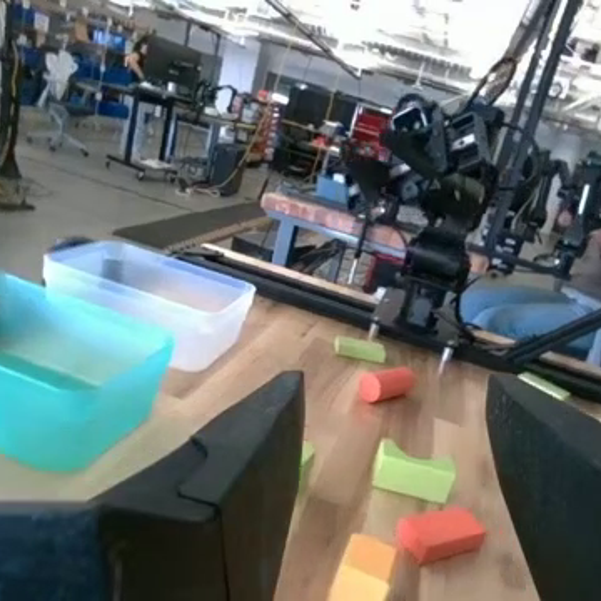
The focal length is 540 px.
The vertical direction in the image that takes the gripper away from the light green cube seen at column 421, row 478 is up.
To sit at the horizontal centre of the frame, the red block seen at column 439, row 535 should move left.
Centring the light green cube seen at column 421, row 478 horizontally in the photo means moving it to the left.
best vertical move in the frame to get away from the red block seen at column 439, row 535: up
